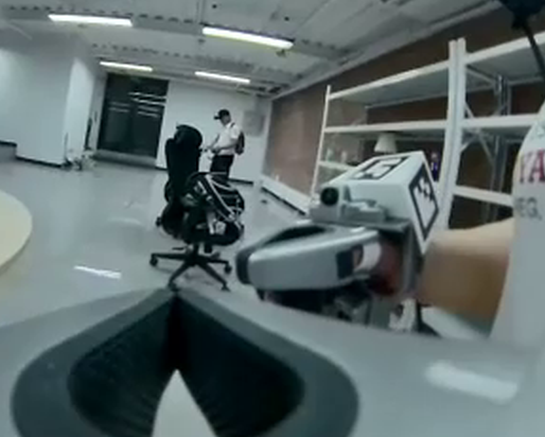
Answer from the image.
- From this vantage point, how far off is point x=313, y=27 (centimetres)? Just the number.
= 365.7
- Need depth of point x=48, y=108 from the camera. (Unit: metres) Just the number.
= 3.698
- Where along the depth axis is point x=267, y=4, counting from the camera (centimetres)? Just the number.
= 307.0
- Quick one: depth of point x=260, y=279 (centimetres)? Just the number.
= 18.8
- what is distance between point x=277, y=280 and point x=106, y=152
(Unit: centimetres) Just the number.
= 530.3
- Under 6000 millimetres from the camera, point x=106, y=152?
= Yes.
